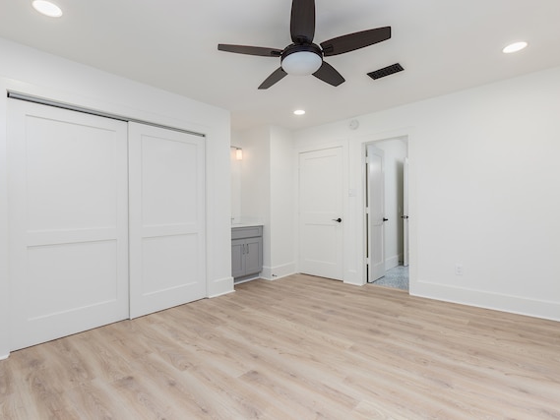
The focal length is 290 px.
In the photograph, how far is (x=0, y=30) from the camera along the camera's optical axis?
7.16ft

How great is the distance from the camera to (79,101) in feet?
8.78

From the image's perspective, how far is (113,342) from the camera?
8.28ft

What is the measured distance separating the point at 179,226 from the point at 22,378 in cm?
189

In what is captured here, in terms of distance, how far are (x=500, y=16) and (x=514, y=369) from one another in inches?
101

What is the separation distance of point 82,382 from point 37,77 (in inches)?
98.7

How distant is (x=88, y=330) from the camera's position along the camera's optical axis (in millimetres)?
2754

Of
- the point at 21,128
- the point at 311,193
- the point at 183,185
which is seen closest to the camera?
the point at 21,128

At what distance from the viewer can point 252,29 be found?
2.22 m

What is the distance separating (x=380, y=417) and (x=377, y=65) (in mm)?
2838

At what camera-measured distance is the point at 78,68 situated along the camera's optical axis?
2.68 metres

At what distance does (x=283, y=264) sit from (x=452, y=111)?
10.7ft

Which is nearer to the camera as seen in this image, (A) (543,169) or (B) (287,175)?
(A) (543,169)

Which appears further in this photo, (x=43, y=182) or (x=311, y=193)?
(x=311, y=193)

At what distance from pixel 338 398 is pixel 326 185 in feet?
11.2

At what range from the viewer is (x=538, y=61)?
9.32 ft

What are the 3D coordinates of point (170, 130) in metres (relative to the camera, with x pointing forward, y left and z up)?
(3.44, 1.32, 0.96)

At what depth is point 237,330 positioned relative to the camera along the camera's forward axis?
2.78 meters

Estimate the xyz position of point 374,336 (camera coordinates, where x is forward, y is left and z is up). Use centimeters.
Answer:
(266, -86, -116)

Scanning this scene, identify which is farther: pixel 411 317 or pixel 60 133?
pixel 411 317

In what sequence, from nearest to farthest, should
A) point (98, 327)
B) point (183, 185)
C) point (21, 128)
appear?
point (21, 128), point (98, 327), point (183, 185)

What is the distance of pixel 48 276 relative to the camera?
2.54 meters

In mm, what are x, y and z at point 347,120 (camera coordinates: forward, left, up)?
(4510, -1051, 1393)
